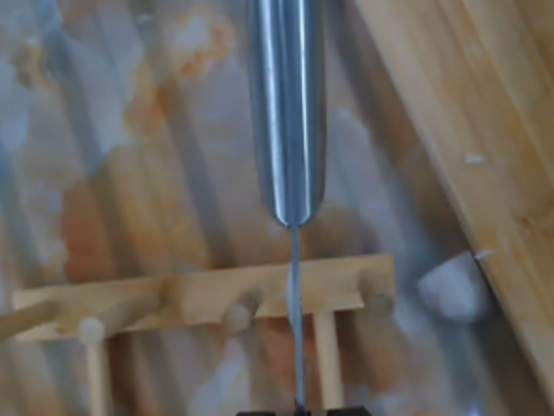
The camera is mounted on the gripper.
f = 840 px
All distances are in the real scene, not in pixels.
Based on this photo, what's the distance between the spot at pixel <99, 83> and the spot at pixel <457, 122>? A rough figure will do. 156 millimetres
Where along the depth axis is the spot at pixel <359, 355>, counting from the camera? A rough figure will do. 360 millimetres
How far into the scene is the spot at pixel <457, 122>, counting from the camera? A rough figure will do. 346 millimetres
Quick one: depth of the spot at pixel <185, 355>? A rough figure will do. 364 millimetres
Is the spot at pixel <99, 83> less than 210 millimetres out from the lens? no
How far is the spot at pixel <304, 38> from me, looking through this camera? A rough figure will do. 161 millimetres
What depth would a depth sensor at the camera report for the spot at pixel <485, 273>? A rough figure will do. 345 millimetres
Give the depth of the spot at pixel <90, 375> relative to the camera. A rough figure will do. 357 millimetres
